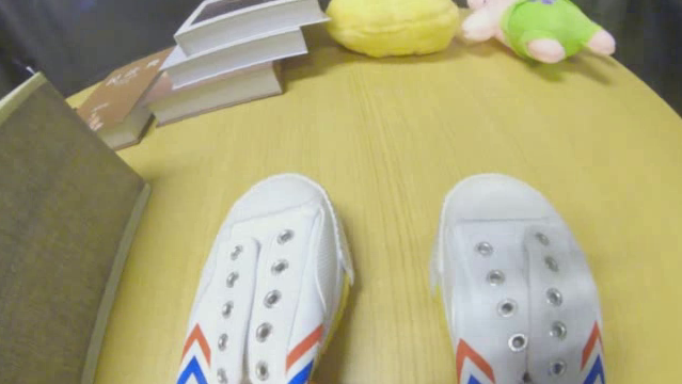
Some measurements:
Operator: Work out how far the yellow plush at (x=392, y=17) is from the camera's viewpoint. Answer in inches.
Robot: 13.8 inches.
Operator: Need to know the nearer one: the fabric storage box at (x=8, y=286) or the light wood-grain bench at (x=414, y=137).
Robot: The fabric storage box.
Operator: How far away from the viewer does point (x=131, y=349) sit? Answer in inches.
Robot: 7.8 inches.
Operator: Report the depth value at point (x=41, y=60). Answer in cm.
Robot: 67.8 centimetres.
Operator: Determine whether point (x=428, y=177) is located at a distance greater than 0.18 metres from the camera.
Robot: Yes.
